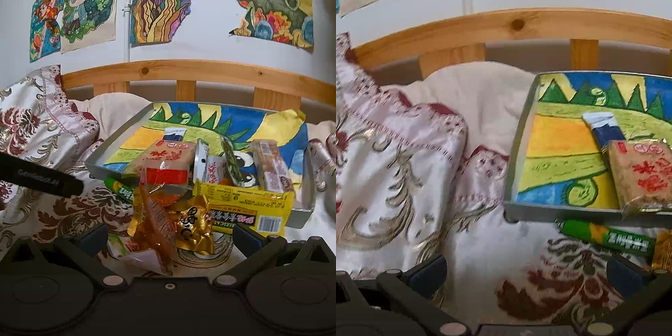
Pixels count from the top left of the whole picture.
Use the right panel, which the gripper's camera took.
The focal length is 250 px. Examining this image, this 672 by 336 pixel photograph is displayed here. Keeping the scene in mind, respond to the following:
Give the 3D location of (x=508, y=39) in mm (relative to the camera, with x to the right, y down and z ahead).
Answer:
(3, -211, 373)

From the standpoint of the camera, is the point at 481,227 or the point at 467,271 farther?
the point at 481,227

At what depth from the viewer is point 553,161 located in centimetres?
30.0

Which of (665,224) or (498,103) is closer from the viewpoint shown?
(665,224)

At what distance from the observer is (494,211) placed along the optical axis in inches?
10.52

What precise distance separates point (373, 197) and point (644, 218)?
10.08 inches

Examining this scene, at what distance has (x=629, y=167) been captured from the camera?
217 mm

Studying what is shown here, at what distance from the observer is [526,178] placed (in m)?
0.291

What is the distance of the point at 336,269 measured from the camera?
159 millimetres

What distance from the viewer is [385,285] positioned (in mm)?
78

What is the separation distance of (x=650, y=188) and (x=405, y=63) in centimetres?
43.9

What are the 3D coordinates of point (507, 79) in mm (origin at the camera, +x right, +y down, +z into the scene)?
(4, -142, 386)

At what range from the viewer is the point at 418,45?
39.0cm

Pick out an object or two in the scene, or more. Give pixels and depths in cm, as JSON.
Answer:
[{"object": "wooden headboard", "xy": [525, 29], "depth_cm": 36.0}, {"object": "flowered satin bedspread", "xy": [356, 170], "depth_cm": 27.0}, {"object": "blue sachet", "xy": [606, 128], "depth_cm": 30.5}, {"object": "rice-cake pack", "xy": [650, 172], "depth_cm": 20.6}, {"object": "green stick snack", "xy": [610, 236], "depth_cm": 19.9}, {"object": "grey metal tray", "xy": [593, 213], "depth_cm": 20.8}]

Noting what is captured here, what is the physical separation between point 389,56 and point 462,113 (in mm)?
213

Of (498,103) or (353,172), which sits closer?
(353,172)

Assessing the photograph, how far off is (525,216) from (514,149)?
0.270 ft

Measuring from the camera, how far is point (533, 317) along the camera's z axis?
6.40 inches
